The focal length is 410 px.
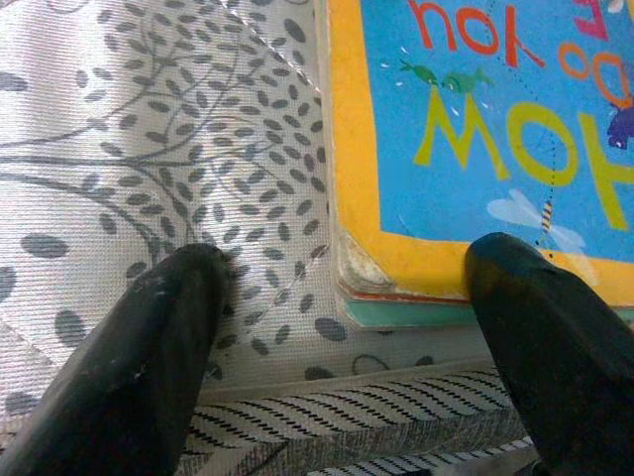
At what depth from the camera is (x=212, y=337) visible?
3.55 inches

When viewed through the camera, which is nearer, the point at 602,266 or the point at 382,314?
the point at 382,314

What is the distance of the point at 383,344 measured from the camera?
10.4 cm

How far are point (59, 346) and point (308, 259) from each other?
0.06 meters

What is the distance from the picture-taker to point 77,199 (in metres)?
0.09

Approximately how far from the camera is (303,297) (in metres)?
0.10

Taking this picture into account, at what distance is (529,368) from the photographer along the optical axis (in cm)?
7.4

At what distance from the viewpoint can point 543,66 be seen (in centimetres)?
14.1

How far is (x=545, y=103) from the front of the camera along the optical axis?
0.14 metres

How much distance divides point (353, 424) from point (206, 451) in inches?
1.33

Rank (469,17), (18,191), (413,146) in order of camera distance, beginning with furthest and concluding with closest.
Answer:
(469,17) > (413,146) > (18,191)

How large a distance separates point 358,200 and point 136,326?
0.201 ft

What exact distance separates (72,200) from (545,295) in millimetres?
102

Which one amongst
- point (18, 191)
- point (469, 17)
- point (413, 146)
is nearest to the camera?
point (18, 191)

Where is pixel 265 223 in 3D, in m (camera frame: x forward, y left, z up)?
(0.106, 0.014, 0.004)

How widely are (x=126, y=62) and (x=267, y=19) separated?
0.04 m

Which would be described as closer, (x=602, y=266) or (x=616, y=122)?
(x=602, y=266)

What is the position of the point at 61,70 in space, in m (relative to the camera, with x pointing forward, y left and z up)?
(0.103, 0.066, 0.043)

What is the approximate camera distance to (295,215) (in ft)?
0.35

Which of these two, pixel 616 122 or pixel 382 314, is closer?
pixel 382 314

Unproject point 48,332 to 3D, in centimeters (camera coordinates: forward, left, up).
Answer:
(8.5, 5.7, -2.0)

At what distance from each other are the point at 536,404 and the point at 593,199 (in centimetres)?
8.7

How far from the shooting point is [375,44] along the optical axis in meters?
0.12
